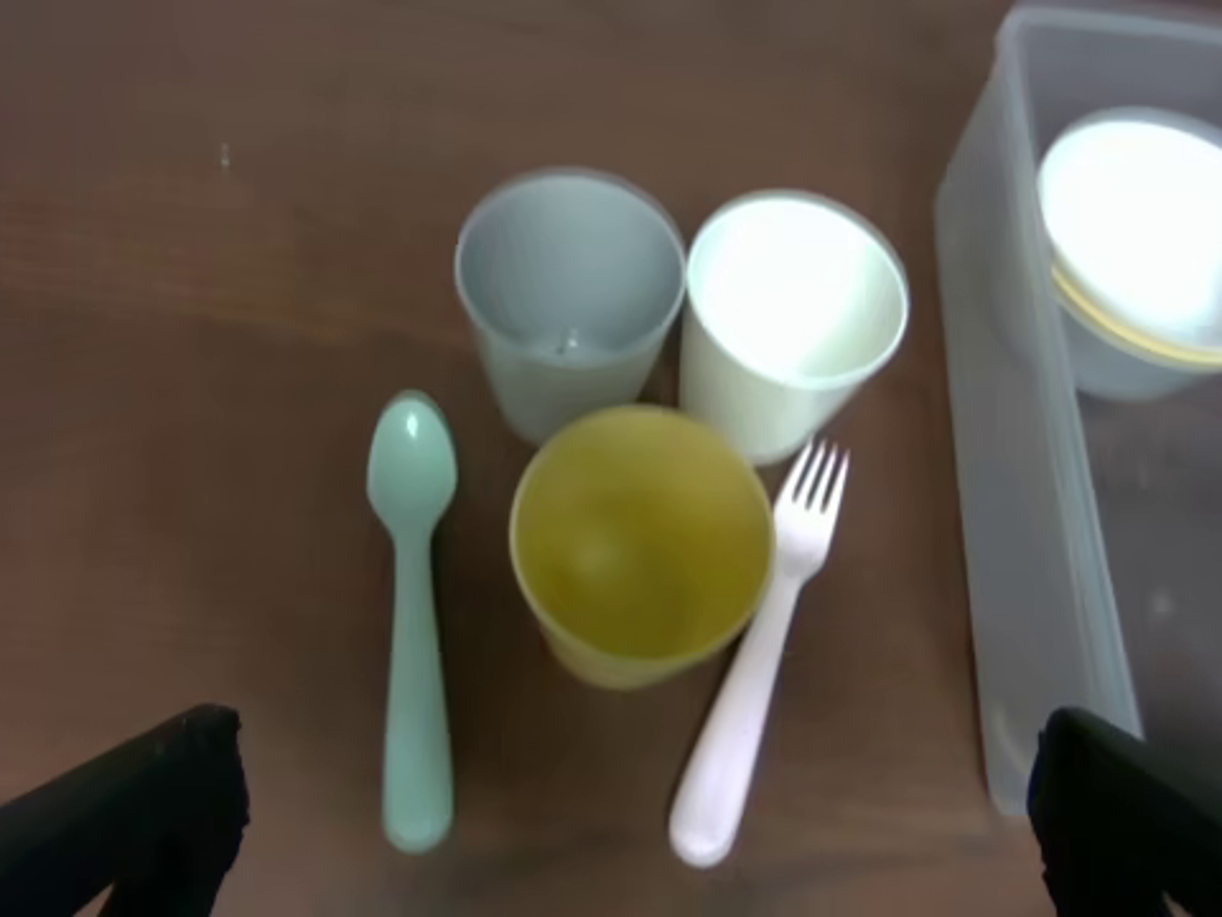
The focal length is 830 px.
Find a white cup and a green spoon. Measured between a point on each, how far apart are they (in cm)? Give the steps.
White cup: pixel (800, 291), depth ≈ 31.0 cm
Green spoon: pixel (413, 459), depth ≈ 31.1 cm
Difference in the image plane ≈ 15.8 cm
Depth difference = 31.1 - 31.0 = 0.1 cm
Straight-line distance = √(difference in the image plane² + depth difference²) = √(15.8² + 0.1²) = 15.8 cm
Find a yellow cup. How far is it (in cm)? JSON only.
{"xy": [640, 523], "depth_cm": 28.9}
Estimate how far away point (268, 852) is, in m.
0.262
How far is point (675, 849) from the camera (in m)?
0.275
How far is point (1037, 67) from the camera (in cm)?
35.5
